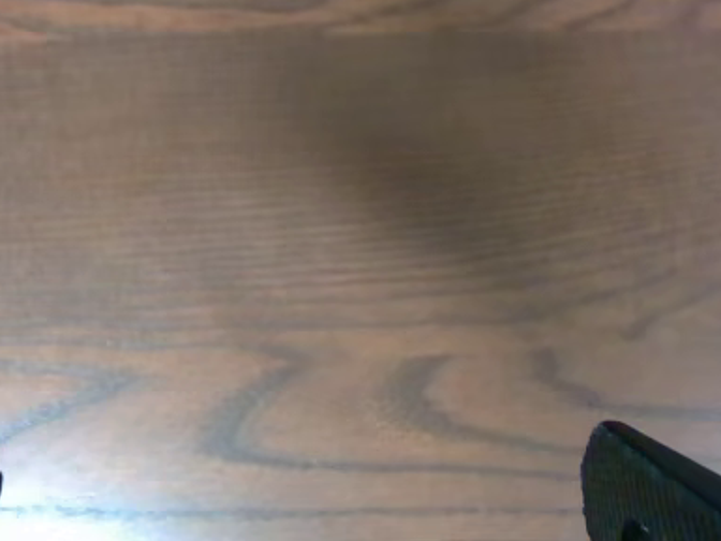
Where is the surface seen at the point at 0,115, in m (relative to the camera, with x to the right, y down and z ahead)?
(-0.187, -0.081, 0.291)

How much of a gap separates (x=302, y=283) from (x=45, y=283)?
12.9 centimetres

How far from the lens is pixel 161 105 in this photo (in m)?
0.310

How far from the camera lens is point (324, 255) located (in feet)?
1.043

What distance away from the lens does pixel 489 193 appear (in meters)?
0.342

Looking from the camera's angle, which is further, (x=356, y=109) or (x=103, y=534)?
(x=356, y=109)

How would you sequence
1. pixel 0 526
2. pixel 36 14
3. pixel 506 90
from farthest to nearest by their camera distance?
pixel 506 90 → pixel 36 14 → pixel 0 526

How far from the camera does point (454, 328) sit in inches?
12.89

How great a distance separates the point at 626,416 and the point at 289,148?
226 mm

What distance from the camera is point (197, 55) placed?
318 mm

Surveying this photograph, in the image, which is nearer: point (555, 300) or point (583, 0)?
point (555, 300)

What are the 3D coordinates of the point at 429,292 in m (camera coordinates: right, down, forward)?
(0.035, 0.011, 0.327)

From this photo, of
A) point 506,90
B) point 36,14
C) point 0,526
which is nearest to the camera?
point 0,526

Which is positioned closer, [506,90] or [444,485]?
[444,485]

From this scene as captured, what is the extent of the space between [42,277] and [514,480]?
0.259 m

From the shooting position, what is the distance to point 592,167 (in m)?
0.357

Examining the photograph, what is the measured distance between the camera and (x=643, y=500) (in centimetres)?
8.6

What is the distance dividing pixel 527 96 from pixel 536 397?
0.546 ft

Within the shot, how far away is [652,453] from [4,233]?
0.297m

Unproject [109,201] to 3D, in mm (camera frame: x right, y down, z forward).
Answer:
(-129, -36, 298)

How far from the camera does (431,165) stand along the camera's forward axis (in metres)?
0.337

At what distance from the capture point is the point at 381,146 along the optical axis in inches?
13.09
